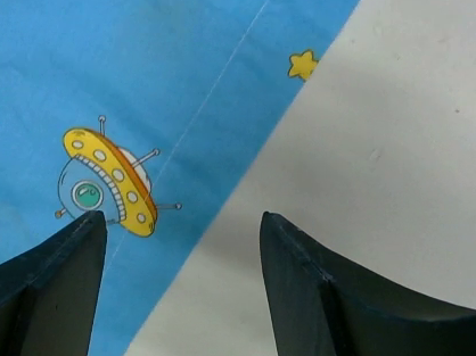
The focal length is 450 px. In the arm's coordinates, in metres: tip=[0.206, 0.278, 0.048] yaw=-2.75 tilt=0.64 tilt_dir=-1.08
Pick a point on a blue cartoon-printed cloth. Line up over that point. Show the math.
Blue cartoon-printed cloth: pixel (43, 55)
Going straight down, the gripper lands at: (191, 184)
Error right in the image ≈ -0.060 m
Error up in the image ≈ 0.056 m
Image right, in the arm's axes = (cos(yaw), sin(yaw)) = (cos(-2.75), sin(-2.75)) = (-0.924, -0.382)
Image up, in the arm's axes = (-sin(yaw), cos(yaw)) = (0.382, -0.924)
Move = error right · image right + error up · image up = -0.060 · (-0.924, -0.382) + 0.056 · (0.382, -0.924) = (0.077, -0.029) m
Goal = tip + move = (0.206, 0.278) + (0.077, -0.029) = (0.283, 0.249) m
Length of the move = √(0.077² + (-0.029)²) = 0.082 m
Already lined up (within 0.02 m)? 0.082 ≥ 0.02, so no
